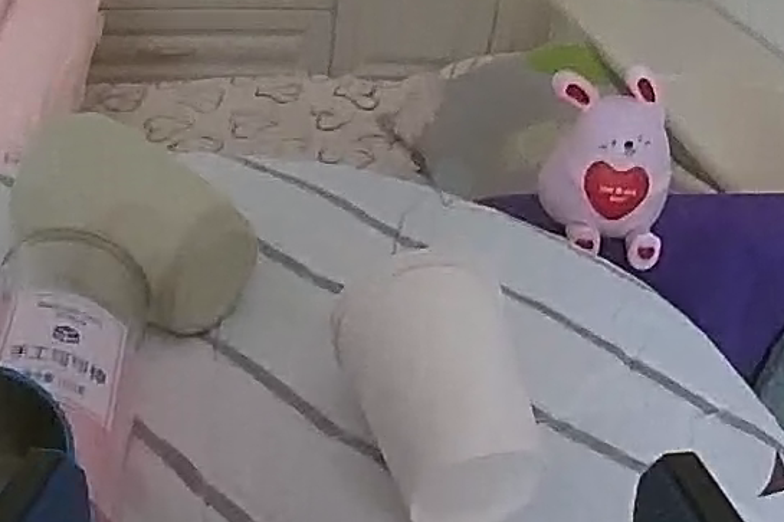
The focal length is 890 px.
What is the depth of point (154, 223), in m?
0.371
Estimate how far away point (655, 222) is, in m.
0.787
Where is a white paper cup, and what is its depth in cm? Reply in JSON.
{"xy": [426, 351], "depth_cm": 31.7}
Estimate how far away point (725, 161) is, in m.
1.131
